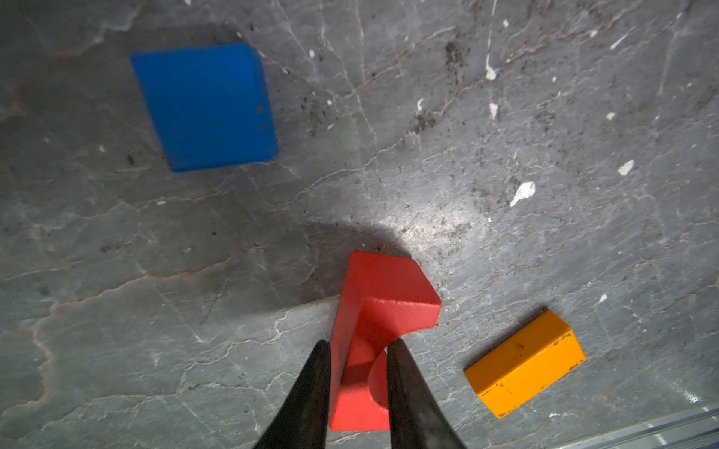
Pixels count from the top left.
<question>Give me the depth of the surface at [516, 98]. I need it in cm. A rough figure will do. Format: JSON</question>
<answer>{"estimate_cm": 10}</answer>
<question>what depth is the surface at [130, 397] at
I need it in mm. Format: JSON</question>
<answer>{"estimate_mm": 115}</answer>
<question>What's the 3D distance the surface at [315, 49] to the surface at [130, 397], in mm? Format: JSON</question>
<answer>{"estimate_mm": 161}</answer>
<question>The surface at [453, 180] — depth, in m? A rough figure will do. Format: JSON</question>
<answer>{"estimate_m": 0.11}</answer>
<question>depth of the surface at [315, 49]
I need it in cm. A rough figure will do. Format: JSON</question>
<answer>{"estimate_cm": 8}</answer>
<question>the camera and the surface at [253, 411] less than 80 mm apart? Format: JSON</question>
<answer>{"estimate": false}</answer>
